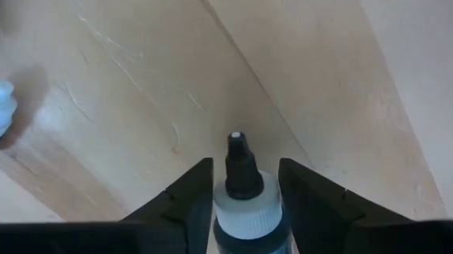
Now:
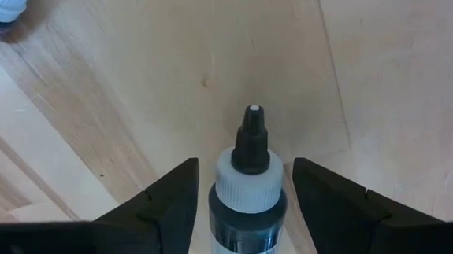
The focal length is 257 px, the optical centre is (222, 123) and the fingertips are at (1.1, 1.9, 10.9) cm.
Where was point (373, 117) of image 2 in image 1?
[331, 149]
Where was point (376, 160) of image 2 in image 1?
[347, 184]
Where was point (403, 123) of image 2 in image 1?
[359, 149]
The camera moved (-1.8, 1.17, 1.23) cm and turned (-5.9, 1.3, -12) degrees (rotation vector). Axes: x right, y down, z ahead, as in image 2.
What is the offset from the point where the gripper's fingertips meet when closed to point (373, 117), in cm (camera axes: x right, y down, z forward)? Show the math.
Same point in image 1: (331, 149)
Lens distortion: small
With the camera's turn undone = (331, 149) rotated by (5.9, -1.3, 12) degrees = (318, 144)
Disparity in x = 318 - 373 = -55 px
Pixels from centre = 318 - 222 = 96 px
Depth = (focal length * move right - pixels from centre * move ahead) / disparity = (257 * (-1.8) - 96 * 1.23) / (-55) = (-462.6 - 118.08) / (-55) = -580.68 / (-55) = 10.6 cm
Right of the camera = (x - centre x) * depth / focal length = (373 - 222) * 10.6 / 257 = 6.2 cm
Down from the camera = (y - centre y) * depth / focal length = (117 - 123) * 10.6 / 257 = -0.2 cm
Offset = (right, down, depth) - fingertips = (6.2, -0.2, 10.6) - (1.1, 1.9, 10.9) = (5.1, -2.1, -0.3) cm
Between the fingers? no
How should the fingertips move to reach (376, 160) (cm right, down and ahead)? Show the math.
Same point in image 1: (347, 184)
Lens distortion: small
With the camera's turn undone = (347, 184) rotated by (5.9, -1.3, 12) degrees = (325, 179)
Disparity in x = 325 - 376 = -51 px
Pixels from centre = 325 - 222 = 103 px
Depth = (focal length * move right - pixels from centre * move ahead) / disparity = (257 * (-1.8) - 103 * 1.23) / (-51) = (-462.6 - 126.69) / (-51) = -589.29 / (-51) = 11.6 cm
Right of the camera = (x - centre x) * depth / focal length = (376 - 222) * 11.6 / 257 = 7.0 cm
Down from the camera = (y - centre y) * depth / focal length = (160 - 123) * 11.6 / 257 = 1.7 cm
Offset = (right, down, depth) - fingertips = (7.0, 1.7, 11.6) - (1.1, 1.9, 10.9) = (5.9, -0.2, 0.7) cm
Between the fingers? no
